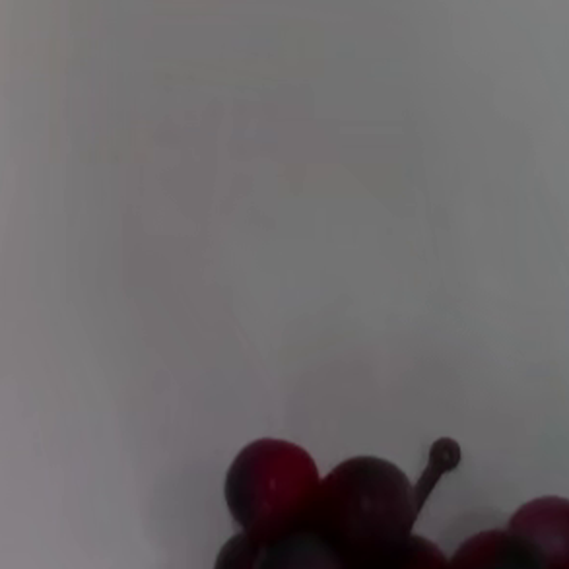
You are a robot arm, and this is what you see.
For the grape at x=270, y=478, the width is 1.7 cm.
